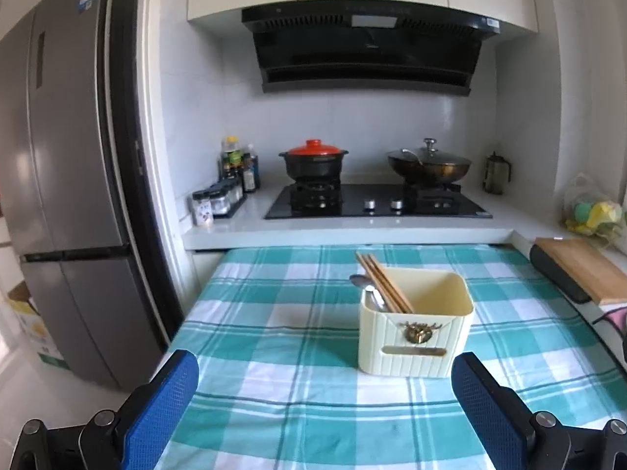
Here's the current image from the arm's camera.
1. What distance is there between the black hob at [318, 198] and the fridge at [87, 150]?
I'd say 804 mm.
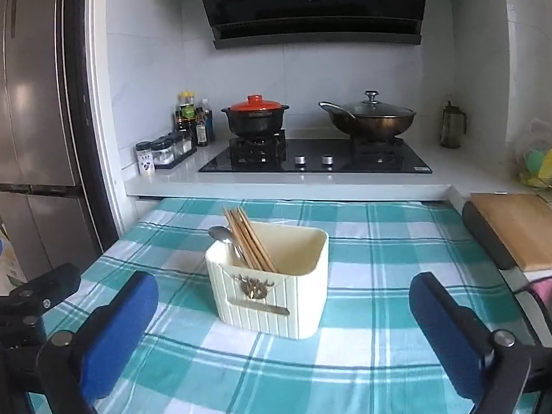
2. What distance is there between the red-lidded pot at [258, 115] and the wooden cutting board at [534, 234]?
I'd say 904 mm.
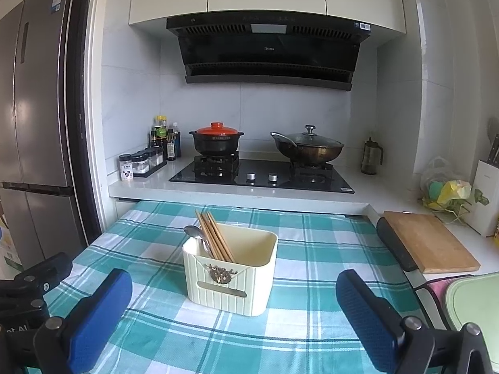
3. What distance is there between the box at [238, 288] and the red-lidded pot at [216, 140]?
I'd say 769 mm.
